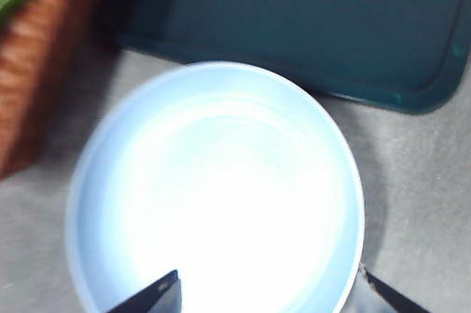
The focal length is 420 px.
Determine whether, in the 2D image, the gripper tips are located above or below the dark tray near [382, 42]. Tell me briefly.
In the 2D image, the gripper tips are below the dark tray near [382, 42].

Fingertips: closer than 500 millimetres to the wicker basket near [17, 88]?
Yes.

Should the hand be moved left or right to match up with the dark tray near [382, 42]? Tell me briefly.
That's right.

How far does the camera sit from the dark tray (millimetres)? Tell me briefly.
The depth is 263 millimetres.

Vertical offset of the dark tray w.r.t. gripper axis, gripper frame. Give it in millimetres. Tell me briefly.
A correction of 69 millimetres up.

